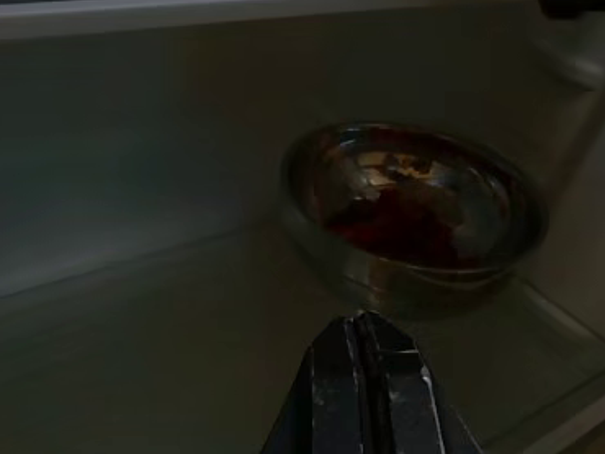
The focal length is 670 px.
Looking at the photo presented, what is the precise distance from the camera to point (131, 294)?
438 millimetres

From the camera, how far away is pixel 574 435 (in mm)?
412

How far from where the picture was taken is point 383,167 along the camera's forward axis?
17.24 inches

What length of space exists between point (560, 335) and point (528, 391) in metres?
0.06

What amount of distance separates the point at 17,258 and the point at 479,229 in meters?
0.29

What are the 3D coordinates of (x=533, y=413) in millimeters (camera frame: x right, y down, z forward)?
(146, 118, 408)

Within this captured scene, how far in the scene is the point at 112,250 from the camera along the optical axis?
17.50 inches

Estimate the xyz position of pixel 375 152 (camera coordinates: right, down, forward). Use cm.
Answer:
(4.8, -4.8, 43.7)

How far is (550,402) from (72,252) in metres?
0.32

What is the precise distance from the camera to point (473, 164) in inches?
17.40

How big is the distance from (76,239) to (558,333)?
0.33m

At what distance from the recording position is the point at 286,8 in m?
0.24

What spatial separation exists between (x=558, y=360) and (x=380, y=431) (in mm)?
402

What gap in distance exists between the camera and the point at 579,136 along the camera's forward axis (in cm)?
41.9

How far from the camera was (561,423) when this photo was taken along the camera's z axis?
0.41m

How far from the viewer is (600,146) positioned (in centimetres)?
41.3

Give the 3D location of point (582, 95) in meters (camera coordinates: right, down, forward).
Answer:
(0.174, -0.082, 0.413)

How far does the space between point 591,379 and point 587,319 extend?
0.04 metres
